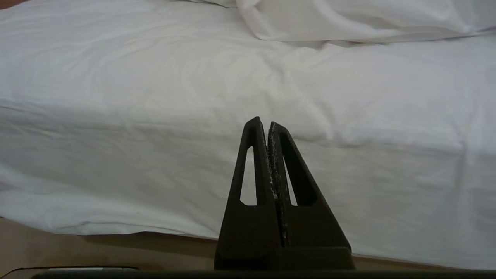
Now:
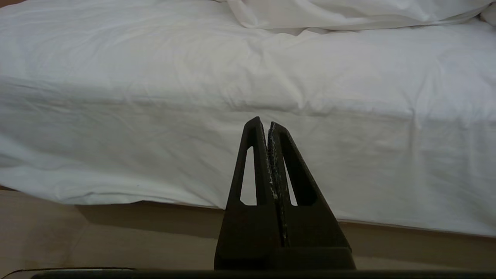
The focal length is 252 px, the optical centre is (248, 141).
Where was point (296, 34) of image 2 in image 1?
[317, 48]
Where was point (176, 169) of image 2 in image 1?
[182, 198]
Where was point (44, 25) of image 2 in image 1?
[34, 35]
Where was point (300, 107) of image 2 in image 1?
[329, 137]
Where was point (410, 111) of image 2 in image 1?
[460, 145]
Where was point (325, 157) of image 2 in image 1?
[354, 192]
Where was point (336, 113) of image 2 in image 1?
[371, 145]
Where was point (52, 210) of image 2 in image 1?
hidden
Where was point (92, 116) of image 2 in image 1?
[86, 142]
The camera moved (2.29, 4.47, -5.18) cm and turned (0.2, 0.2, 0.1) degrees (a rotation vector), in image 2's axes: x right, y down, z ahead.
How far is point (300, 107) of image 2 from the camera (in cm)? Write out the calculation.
Same point in image 1: (329, 137)
Lens distortion: small
Corrected for the turn = (329, 137) rotated by (-0.2, -0.2, -0.1) degrees = (328, 138)
Shift in y = 138 - 107 = 31 px
Pixels from centre = 138 - 141 = -3 px
Depth = (focal length * move down - pixels from centre * move ahead) / shift = (252 * 4.47 - (-3) * (-5.18)) / 31 = (1126.44 - 15.54) / 31 = 1110.9 / 31 = 35.8 cm
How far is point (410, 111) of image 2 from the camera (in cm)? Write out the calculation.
Same point in image 1: (460, 145)
Lens distortion: small
Corrected for the turn = (460, 145) rotated by (-0.2, -0.2, -0.1) degrees = (459, 145)
Shift in x = 459 - 410 = 49 px
Pixels from centre = 459 - 248 = 211 px
Depth = (focal length * move right - pixels from centre * move ahead) / shift = (252 * 2.29 - 211 * (-5.18)) / 49 = (577.08 - (-1092.98)) / 49 = 1670.06 / 49 = 34.1 cm
